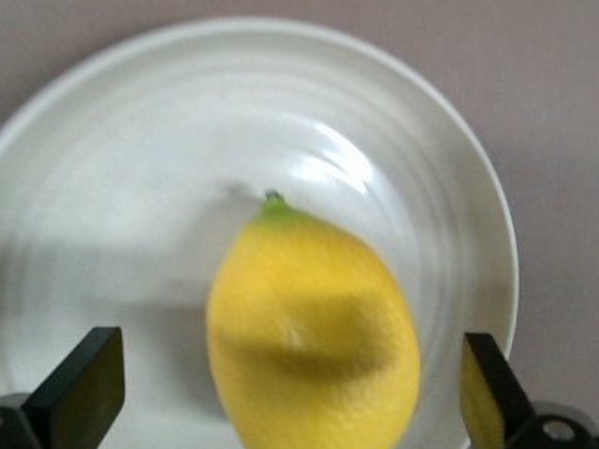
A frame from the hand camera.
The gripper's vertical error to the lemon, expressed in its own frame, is 0.005m up.
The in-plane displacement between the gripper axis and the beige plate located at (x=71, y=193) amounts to 0.073m to the left and 0.043m up.
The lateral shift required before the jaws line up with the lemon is 0.006m to the right.
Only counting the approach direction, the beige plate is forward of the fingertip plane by 0.025m.
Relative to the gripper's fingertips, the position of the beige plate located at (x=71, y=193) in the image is higher.
